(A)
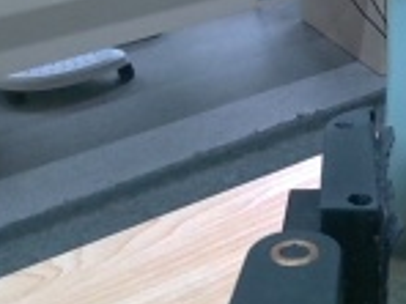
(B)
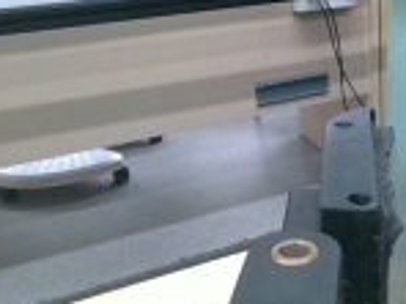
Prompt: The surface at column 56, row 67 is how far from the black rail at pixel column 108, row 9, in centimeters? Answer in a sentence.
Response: Measured point to point, the black rail at pixel column 108, row 9 and the surface at column 56, row 67 are 38 centimeters apart.

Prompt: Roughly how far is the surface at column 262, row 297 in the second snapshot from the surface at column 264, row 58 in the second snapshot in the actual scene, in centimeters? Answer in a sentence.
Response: The actual distance between the surface at column 262, row 297 in the second snapshot and the surface at column 264, row 58 in the second snapshot is close to 155 centimeters.

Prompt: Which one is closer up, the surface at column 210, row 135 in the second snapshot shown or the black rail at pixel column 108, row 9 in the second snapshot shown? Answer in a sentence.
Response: Of the two, the surface at column 210, row 135 in the second snapshot shown and the black rail at pixel column 108, row 9 in the second snapshot shown, the one nearest the camera is the black rail at pixel column 108, row 9 in the second snapshot shown.

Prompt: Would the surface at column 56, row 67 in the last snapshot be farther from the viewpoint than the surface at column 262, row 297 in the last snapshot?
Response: yes

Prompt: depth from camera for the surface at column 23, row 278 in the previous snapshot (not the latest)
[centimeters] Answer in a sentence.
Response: The z-distance from the camera to the surface at column 23, row 278 in the previous snapshot (not the latest) is 46 centimeters.

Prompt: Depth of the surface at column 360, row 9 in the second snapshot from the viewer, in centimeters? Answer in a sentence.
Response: From the look of it, the surface at column 360, row 9 in the second snapshot is 159 centimeters from the camera.

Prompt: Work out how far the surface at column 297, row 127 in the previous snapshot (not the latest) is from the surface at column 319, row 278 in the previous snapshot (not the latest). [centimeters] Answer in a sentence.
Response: Taking depth into account, the surface at column 297, row 127 in the previous snapshot (not the latest) and the surface at column 319, row 278 in the previous snapshot (not the latest) are 166 centimeters apart.

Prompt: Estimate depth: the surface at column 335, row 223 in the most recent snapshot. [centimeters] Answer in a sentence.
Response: From where the picture was taken, the surface at column 335, row 223 in the most recent snapshot is about 8 centimeters away.

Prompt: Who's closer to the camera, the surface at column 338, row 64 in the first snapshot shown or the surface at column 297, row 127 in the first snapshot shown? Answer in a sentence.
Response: Comparing the surface at column 338, row 64 in the first snapshot shown with the surface at column 297, row 127 in the first snapshot shown, the nearer to the camera is the surface at column 297, row 127 in the first snapshot shown.

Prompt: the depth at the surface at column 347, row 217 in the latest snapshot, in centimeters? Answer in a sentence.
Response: From the look of it, the surface at column 347, row 217 in the latest snapshot is 8 centimeters from the camera.

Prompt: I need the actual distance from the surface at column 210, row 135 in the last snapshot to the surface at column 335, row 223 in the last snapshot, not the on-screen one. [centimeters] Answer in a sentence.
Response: The distance of the surface at column 210, row 135 in the last snapshot from the surface at column 335, row 223 in the last snapshot is about 242 centimeters.

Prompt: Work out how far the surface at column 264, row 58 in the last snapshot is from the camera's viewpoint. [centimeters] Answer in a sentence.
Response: The surface at column 264, row 58 in the last snapshot lies at roughly 159 centimeters from the camera.

